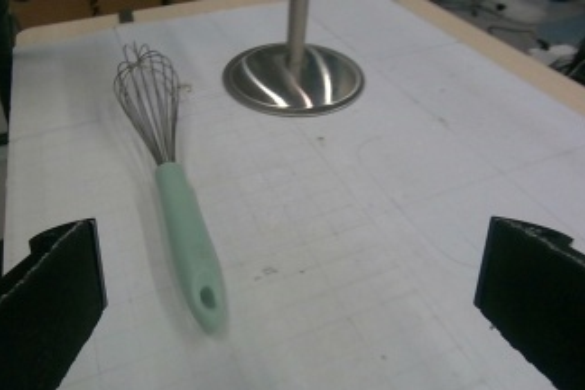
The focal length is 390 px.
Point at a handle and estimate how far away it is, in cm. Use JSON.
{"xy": [195, 259], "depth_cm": 23.5}
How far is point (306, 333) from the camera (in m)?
0.224
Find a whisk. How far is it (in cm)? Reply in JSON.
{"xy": [147, 76], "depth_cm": 42.0}
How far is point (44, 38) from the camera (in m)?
0.488
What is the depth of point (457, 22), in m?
0.504
